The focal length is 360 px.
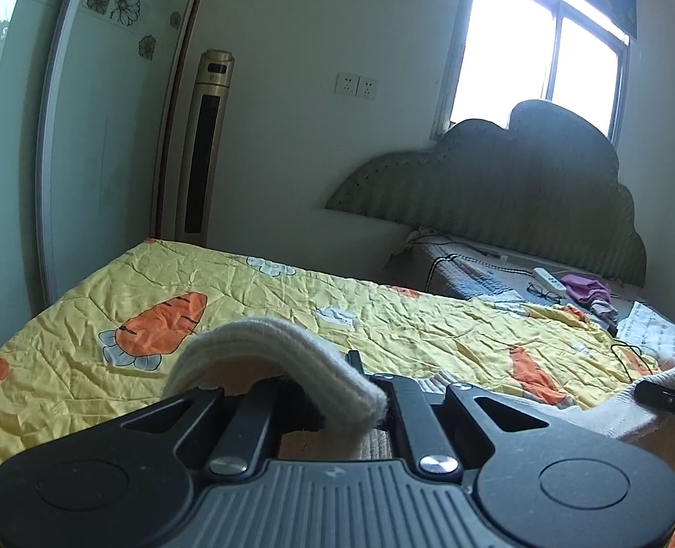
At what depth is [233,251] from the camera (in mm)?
1523

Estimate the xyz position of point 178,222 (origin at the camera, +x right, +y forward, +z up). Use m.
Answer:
(-0.611, 1.273, 0.198)

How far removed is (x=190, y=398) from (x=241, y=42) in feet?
5.085

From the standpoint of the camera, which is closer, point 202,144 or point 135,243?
point 202,144

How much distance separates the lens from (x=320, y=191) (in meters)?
1.478

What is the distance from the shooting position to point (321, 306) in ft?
2.063

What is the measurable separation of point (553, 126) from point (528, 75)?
0.281 meters

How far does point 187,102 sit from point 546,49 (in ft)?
5.701

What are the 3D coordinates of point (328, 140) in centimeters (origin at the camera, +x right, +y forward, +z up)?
(-3.6, 140.8, 55.1)

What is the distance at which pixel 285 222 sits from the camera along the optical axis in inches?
59.38

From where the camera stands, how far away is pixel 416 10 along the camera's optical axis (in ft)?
4.028

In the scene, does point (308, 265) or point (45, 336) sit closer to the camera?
point (45, 336)

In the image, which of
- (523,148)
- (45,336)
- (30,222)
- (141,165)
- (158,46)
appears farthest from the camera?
(523,148)

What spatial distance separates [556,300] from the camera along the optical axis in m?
1.081

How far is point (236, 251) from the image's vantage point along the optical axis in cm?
152.6

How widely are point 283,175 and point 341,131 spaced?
302 mm

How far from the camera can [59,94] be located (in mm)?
585

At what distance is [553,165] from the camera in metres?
1.475

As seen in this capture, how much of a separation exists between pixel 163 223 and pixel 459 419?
160.2cm

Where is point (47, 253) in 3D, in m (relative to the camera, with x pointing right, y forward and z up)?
(-0.736, 0.692, 0.052)

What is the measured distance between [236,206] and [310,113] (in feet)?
1.632

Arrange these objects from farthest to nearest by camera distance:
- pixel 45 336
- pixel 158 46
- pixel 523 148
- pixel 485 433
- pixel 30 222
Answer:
1. pixel 523 148
2. pixel 158 46
3. pixel 30 222
4. pixel 45 336
5. pixel 485 433
